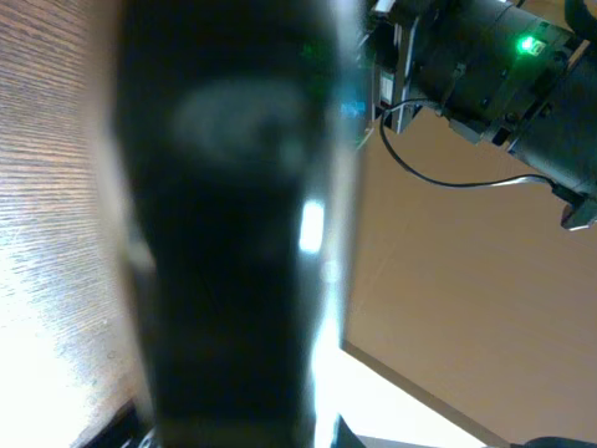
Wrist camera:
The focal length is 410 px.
Operator: Tell me the distance from the viewpoint to the point at [24, 261].
1) 229 mm
2) 460 mm
3) 162 mm
4) 325 mm
Robot: 3
Operator: the depth at the point at [406, 306]?
1) 600 mm
2) 905 mm
3) 398 mm
4) 264 mm
Robot: 2
Operator: For this image, determine the depth of the point at [573, 368].
1) 1557 mm
2) 806 mm
Robot: 2
Operator: Answer this for the image: the point at [529, 429] closer to the camera than the point at [77, 93]?
1) No
2) Yes
Robot: 1
